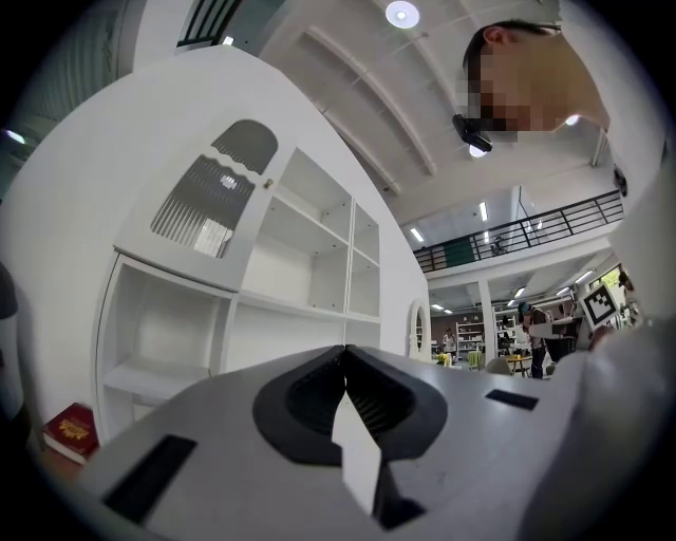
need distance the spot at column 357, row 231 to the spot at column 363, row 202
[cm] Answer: 50.3cm
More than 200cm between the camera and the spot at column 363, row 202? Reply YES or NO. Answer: NO
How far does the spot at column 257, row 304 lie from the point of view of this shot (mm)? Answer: 496mm
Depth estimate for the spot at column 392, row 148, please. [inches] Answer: 158.8in
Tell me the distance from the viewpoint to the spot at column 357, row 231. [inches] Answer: 43.1in
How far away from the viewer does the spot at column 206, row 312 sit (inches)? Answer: 17.4in
